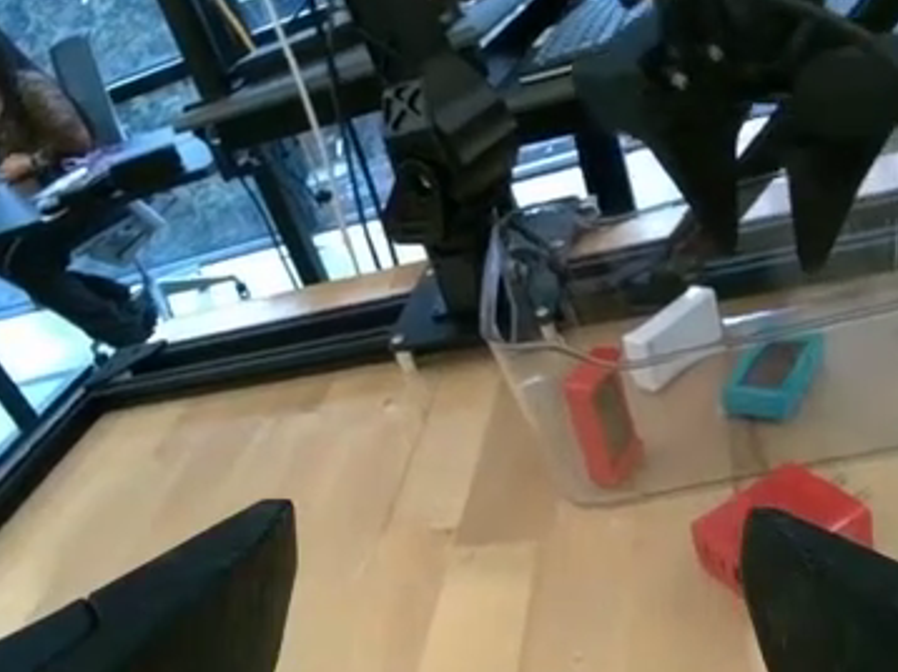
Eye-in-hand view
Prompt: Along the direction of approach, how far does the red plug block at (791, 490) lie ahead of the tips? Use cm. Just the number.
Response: 21.3

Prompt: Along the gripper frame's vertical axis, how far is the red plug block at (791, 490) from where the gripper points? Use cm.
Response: down 9.9

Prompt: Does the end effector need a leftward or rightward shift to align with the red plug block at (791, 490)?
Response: right

